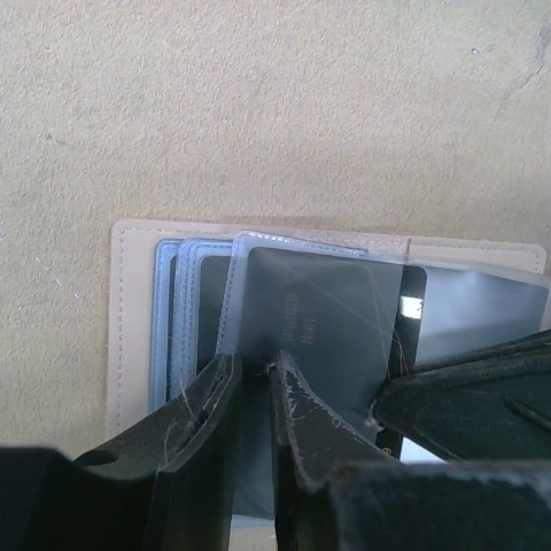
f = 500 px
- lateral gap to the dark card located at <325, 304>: right 2.3 cm
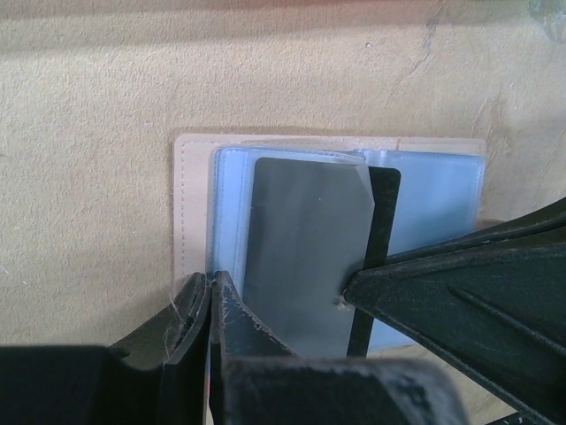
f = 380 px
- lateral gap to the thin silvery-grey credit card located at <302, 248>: right 3.7 cm
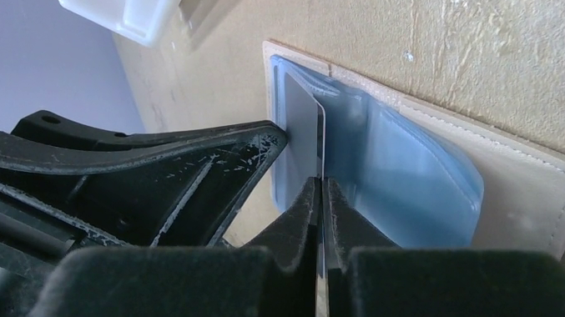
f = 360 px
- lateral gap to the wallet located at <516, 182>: right 5.5 cm
